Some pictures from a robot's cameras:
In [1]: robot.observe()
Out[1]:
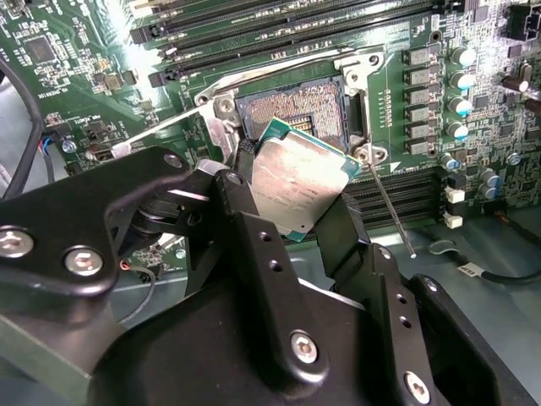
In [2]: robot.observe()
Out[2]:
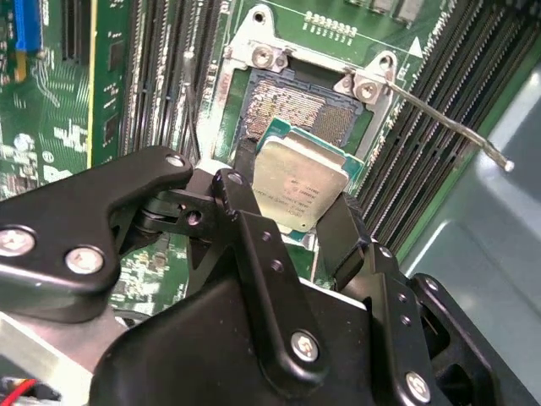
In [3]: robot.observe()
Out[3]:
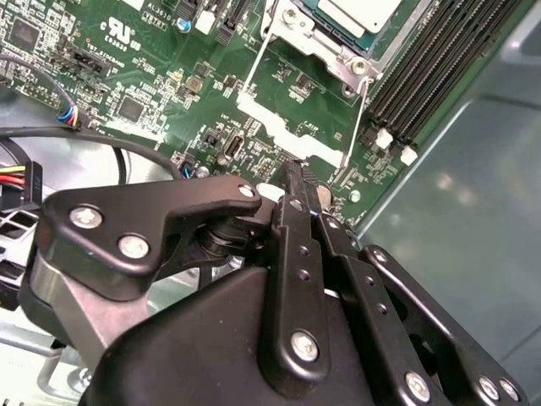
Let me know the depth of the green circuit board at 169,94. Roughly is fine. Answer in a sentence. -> It's roughly 184 mm from the lens.
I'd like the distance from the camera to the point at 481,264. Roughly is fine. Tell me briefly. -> 148 mm or so.
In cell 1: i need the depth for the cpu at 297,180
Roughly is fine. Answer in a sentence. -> That's 152 mm.
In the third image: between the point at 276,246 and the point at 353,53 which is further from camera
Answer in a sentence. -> The point at 353,53 is the more distant one.
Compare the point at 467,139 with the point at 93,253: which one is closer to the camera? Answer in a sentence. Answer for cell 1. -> The point at 93,253 is closer.
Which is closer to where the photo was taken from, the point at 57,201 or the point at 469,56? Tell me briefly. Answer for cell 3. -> The point at 57,201.
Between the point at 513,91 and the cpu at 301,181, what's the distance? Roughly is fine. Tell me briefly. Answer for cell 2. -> About 103 mm, straight-line.
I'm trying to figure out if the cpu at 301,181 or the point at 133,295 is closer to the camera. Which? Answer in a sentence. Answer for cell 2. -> The cpu at 301,181 sits closer.
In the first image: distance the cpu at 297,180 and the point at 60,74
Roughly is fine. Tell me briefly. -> approx 140 mm
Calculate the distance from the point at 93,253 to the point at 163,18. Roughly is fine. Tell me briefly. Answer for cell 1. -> ~138 mm
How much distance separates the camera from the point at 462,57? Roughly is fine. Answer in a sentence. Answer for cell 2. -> It's 139 mm away.
